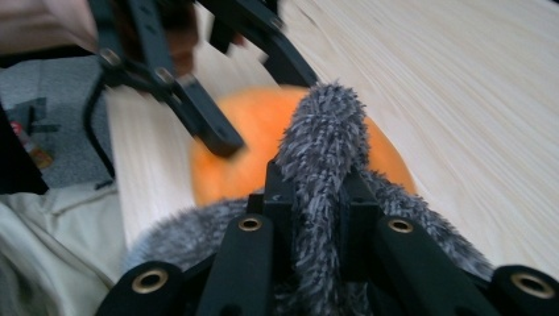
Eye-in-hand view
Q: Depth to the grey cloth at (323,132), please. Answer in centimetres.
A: 9.0
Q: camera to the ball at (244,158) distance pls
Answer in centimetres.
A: 11.6
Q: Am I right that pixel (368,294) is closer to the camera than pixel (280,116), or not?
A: yep
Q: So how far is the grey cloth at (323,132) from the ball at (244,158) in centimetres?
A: 3.9
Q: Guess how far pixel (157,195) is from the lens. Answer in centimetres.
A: 22.8
